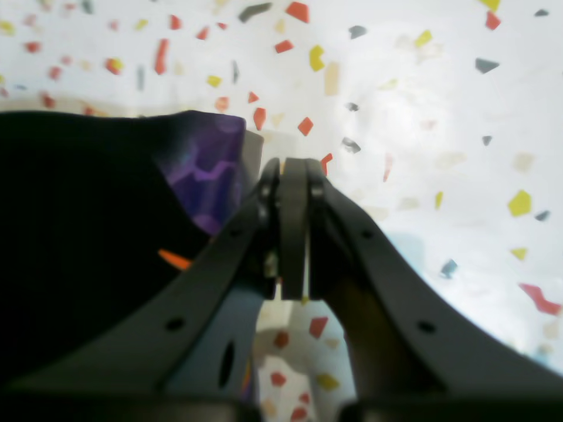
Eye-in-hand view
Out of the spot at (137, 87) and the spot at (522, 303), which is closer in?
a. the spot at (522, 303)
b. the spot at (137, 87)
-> a. the spot at (522, 303)
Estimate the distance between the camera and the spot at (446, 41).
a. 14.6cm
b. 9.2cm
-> a. 14.6cm
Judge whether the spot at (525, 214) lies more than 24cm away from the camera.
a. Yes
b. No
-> b. No
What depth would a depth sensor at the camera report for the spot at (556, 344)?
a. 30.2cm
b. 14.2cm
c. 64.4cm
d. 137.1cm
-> b. 14.2cm
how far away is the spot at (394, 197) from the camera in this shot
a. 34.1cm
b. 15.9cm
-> b. 15.9cm
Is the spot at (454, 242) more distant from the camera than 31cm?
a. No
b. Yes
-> a. No
